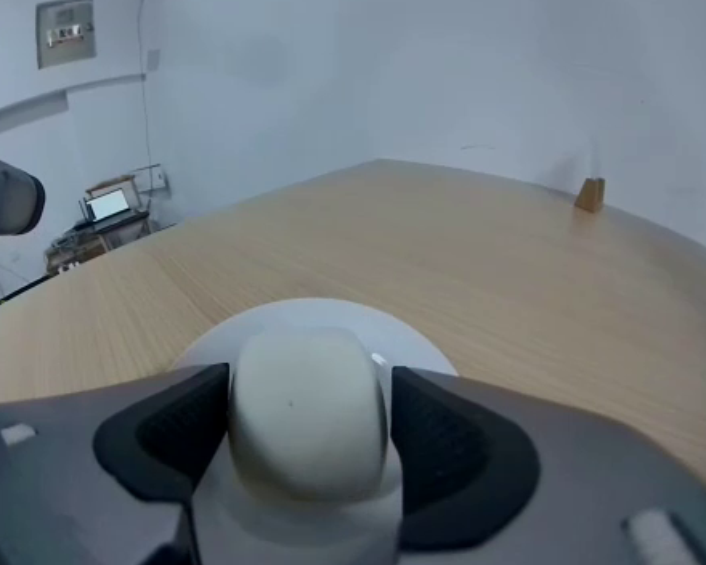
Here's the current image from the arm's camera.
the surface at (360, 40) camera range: 46.0 centimeters.
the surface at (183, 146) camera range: 111.8 centimeters.
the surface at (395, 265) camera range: 22.9 centimeters.
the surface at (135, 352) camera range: 13.4 centimeters.
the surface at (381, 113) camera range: 55.2 centimeters.
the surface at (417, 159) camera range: 57.1 centimeters.
